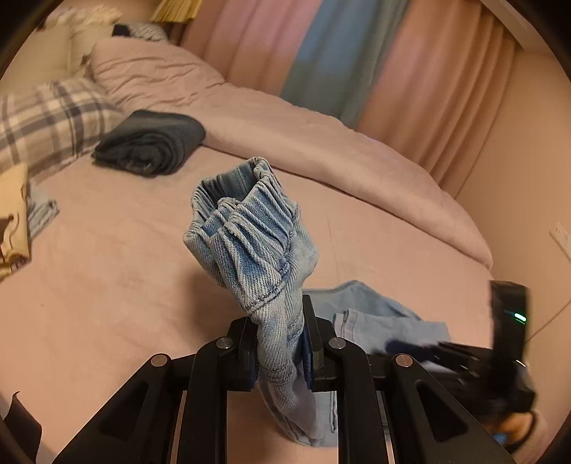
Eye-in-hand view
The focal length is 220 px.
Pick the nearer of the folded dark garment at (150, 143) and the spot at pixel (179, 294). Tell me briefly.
The spot at pixel (179, 294), it seems.

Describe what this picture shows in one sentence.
A black gripper lifts a bunched-up blue garment above a surface covered in pinkish fabric, with other soft items lying around it and a second black device at the right.

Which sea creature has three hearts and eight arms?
The octopus has three hearts and eight arms.

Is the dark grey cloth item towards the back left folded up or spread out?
It is folded up.

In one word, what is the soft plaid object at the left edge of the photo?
Pillow

